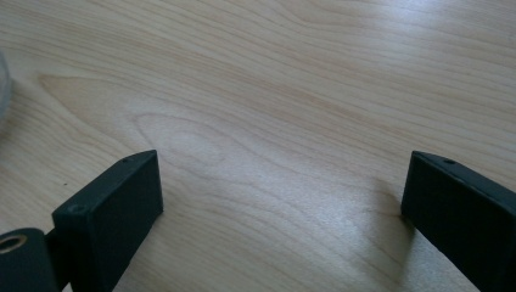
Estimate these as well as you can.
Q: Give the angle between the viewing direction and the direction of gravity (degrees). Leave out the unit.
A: 28
